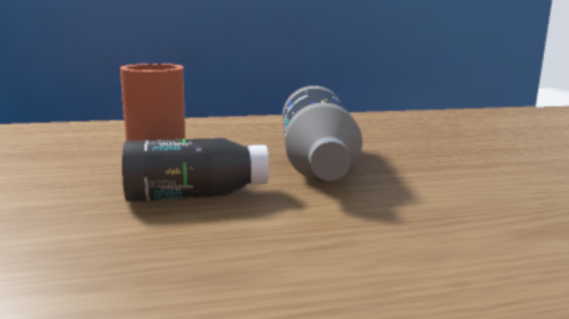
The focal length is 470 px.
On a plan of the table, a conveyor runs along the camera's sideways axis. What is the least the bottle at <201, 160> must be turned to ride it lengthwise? ~11°
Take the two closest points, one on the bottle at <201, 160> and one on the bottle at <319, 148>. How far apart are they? ~21mm
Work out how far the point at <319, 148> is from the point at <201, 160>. ~85mm
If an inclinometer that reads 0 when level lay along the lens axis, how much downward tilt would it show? ~18°
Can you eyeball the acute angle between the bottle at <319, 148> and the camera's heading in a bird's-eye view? ~2°
